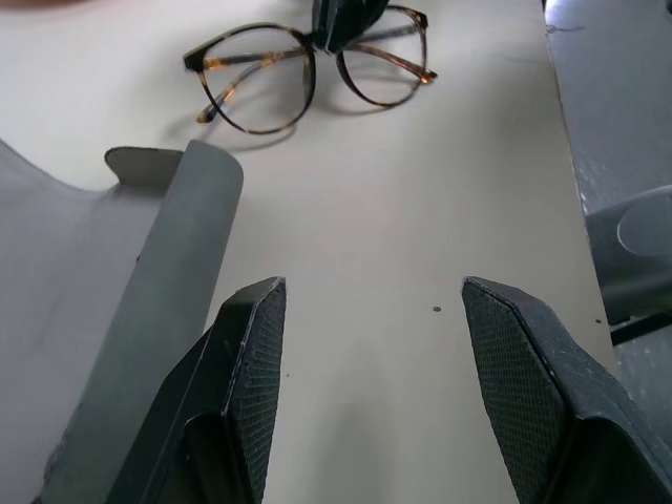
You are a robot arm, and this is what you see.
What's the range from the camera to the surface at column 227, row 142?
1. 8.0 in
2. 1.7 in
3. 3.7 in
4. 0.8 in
1. 8.0 in
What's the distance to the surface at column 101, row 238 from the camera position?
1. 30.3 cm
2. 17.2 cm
2. 17.2 cm
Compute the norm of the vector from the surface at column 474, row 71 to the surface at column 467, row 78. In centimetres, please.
0.7 cm.
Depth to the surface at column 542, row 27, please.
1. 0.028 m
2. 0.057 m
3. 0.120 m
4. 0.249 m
4. 0.249 m
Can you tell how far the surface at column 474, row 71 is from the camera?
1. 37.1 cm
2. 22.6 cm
2. 22.6 cm
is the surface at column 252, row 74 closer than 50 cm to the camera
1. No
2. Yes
2. Yes
